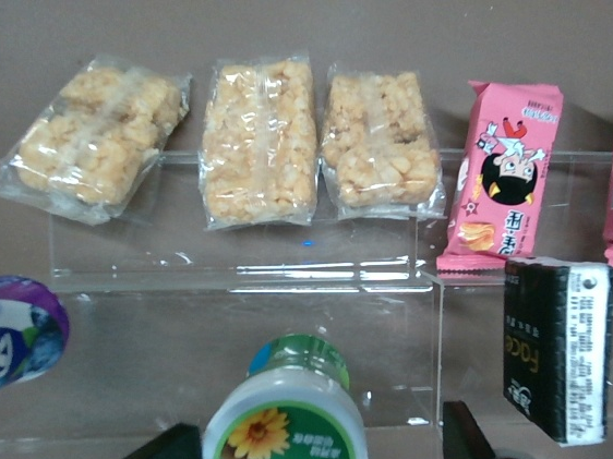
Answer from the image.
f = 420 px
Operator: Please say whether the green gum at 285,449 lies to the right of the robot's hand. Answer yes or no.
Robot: no
